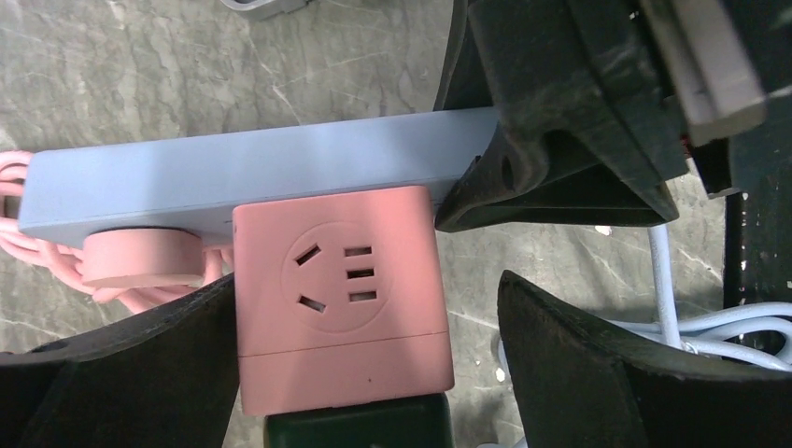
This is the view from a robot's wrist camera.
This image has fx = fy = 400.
Question: Quick check: width of the red cube adapter?
(A) 1.3 inches (B) 2.2 inches (C) 0.7 inches (D) 0.4 inches
Answer: B

Question: Estimate the distance from the camera to the blue-grey socket block.
(A) 4.9 inches (B) 1.1 inches (C) 2.3 inches (D) 0.5 inches
Answer: A

Question: camera to the red cube adapter distance pls
(A) 2.1 inches (B) 3.0 inches (C) 4.2 inches
Answer: C

